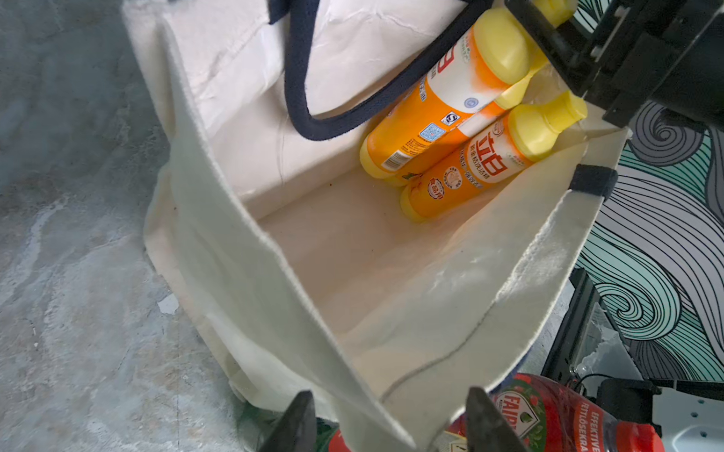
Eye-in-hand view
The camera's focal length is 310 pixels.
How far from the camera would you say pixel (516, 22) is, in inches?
Approximately 8.4 inches.
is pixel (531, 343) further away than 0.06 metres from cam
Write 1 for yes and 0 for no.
1
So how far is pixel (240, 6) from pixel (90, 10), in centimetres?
Approximately 31.6 centimetres.
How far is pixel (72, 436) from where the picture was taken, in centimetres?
Approximately 24.0 centimetres.
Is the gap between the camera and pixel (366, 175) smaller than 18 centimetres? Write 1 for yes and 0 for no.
0
